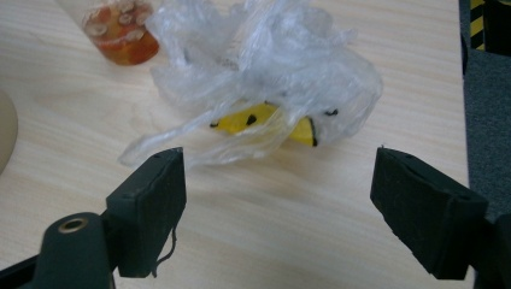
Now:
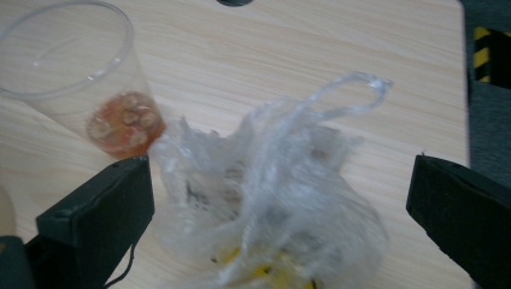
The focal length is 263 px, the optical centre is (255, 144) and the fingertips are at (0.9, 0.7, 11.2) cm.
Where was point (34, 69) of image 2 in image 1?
out of view
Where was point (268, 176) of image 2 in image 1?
[263, 38]
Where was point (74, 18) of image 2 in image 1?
out of view
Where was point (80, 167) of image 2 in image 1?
[78, 72]
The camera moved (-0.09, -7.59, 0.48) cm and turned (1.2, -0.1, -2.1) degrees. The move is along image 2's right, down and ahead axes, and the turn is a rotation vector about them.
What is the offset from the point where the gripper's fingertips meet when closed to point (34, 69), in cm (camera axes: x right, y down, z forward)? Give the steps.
Match in image 1: out of view, so can't triangulate
Depth by eye ≈ 15.0 cm
Right of the camera = (x − centre x) × depth ÷ focal length = (34 − 255) × 15.0 ÷ 263 = -12.6 cm
Down from the camera = (y − centre y) × depth ÷ focal length = (69 − 144) × 15.0 ÷ 263 = -4.3 cm
Offset = (right, down, depth) − fingertips = (-12.6, -4.3, 15.0) − (0.9, 0.7, 11.2) = (-13.5, -5.0, 3.8) cm
Between the fingers? no
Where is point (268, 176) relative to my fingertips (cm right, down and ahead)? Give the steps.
Match in image 1: (263, 38)
Lens distortion: small
Corrected for the turn = (263, 38) rotated by (-1.2, 0.1, 2.1) degrees = (267, 45)
Parallax in y = 45 − 176 = -131 px
Pixels from centre = 45 − 144 = -99 px
Depth = (focal length × move down − pixels from centre × move ahead) ÷ parallax = (263 × (-7.59) − (-99) × 0.48) ÷ (-131) = (-1996.17 − (-47.52)) ÷ (-131) = -1948.65 ÷ (-131) = 14.9 cm
Right of the camera = (x − centre x) × depth ÷ focal length = (268 − 255) × 14.9 ÷ 263 = 0.7 cm
Down from the camera = (y − centre y) × depth ÷ focal length = (176 − 144) × 14.9 ÷ 263 = 1.8 cm
Offset = (right, down, depth) − fingertips = (0.7, 1.8, 14.9) − (0.9, 0.7, 11.2) = (-0.2, 1.1, 3.7) cm
Between the fingers? no
